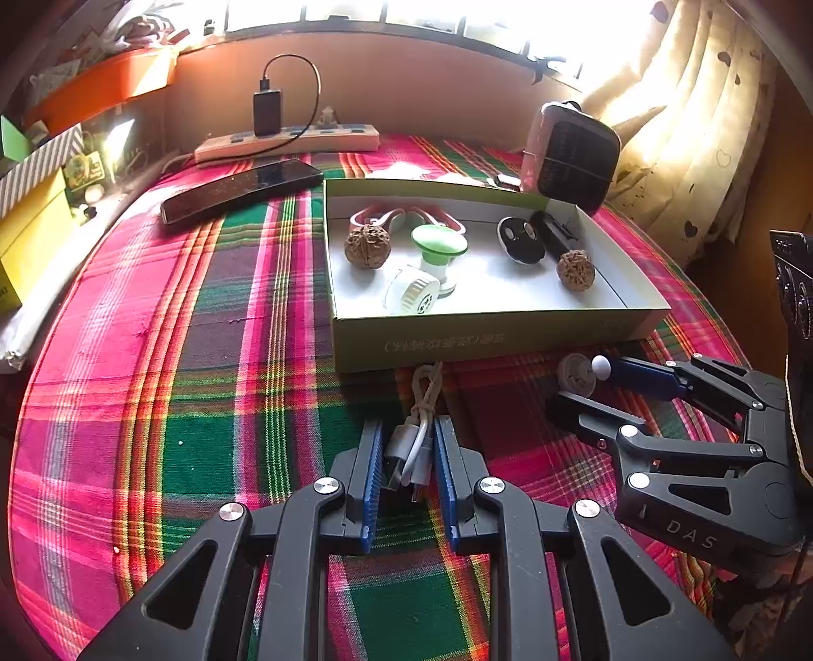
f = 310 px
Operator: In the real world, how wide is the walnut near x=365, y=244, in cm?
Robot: About 2.7 centimetres.
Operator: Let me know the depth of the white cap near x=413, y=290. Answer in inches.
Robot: About 5.7 inches.
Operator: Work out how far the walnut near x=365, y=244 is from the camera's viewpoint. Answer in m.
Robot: About 0.173 metres.
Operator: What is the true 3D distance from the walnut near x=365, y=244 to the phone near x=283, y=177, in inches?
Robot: About 6.3 inches.
